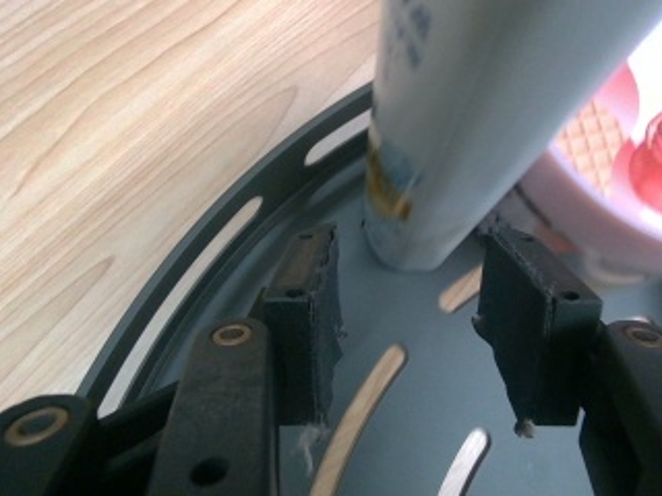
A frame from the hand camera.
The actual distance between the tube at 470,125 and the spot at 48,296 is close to 7 inches.
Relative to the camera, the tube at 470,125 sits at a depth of 3 inches.
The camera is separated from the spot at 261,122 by 7 inches.
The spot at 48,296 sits 7 inches from the camera.
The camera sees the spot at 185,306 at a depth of 6 inches.
